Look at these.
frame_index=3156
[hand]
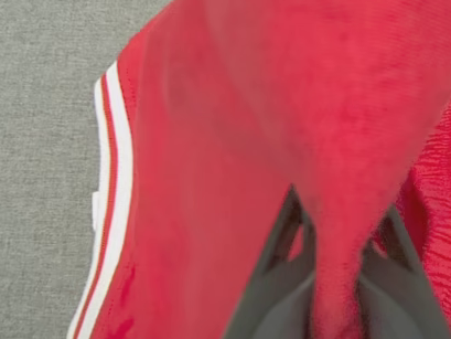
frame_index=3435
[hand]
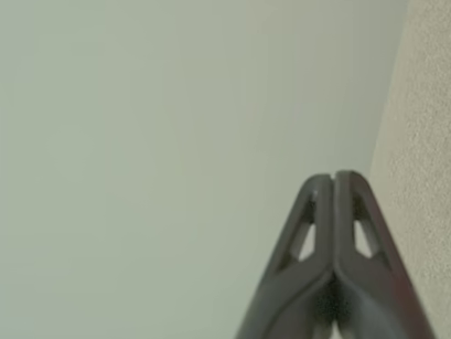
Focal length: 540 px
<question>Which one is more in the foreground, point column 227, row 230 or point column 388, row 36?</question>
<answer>point column 388, row 36</answer>
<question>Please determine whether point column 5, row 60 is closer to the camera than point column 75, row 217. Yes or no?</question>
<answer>yes</answer>
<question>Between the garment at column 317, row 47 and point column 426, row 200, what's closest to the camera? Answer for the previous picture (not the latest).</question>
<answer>the garment at column 317, row 47</answer>
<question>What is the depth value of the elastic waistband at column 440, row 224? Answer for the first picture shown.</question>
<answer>0.195 m</answer>
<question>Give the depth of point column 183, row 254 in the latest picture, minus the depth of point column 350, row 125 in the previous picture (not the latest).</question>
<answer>1.040 m</answer>
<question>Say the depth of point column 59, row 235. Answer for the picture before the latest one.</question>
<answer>0.272 m</answer>
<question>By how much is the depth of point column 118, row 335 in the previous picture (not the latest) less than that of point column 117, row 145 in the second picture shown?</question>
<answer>0.748 m</answer>
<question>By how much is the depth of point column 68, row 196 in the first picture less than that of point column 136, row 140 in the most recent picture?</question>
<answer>0.701 m</answer>
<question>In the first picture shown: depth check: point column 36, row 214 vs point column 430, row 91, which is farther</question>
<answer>point column 36, row 214</answer>
